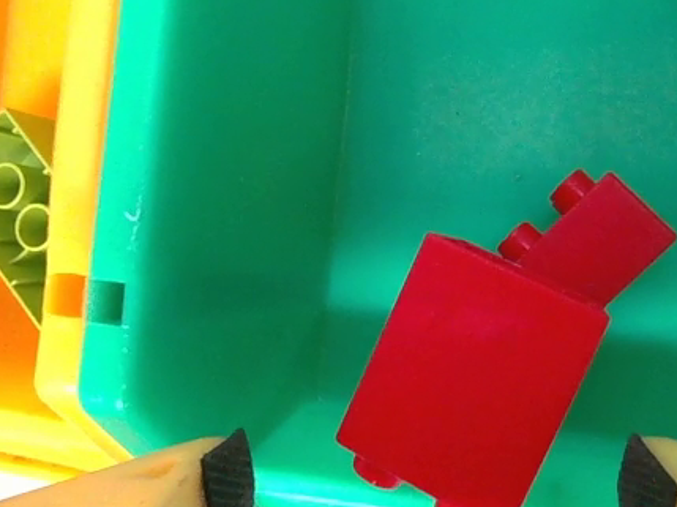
1. Give a pixel on a green bin, and its distance along the optical axis in inches.
<209, 165>, 4.4 inches
2. Give a pixel on a red brick, and its distance along the optical axis in inches.
<477, 378>, 4.0 inches
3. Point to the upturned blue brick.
There isn't an upturned blue brick in this view.
